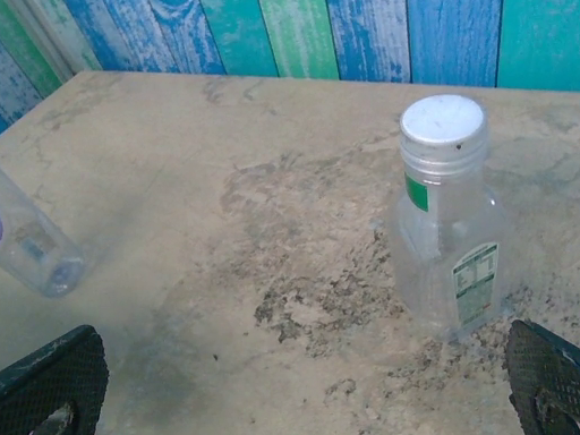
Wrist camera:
Which is further into the scene, the green-label bottle @ 445,228 or the spot at pixel 119,62?
Answer: The spot at pixel 119,62.
Depth of the spot at pixel 233,182 from the viewer?
Answer: Approximately 46.9 centimetres.
does the spot at pixel 225,158 sit further than 40 centimetres away from the lens
Answer yes or no.
Answer: Yes.
What's farther from the viewpoint: the spot at pixel 420,377 or the spot at pixel 445,161?
Answer: The spot at pixel 420,377.
So which is further, the spot at pixel 254,35 or the spot at pixel 357,409?
Answer: The spot at pixel 254,35.
Taking depth into account, what's the distance between the green-label bottle @ 445,228 and the spot at pixel 225,158?
Answer: Approximately 32.2 centimetres.
Could you work out the distance between the spot at pixel 357,409 and the spot at pixel 420,377?
Answer: Approximately 4.6 centimetres.
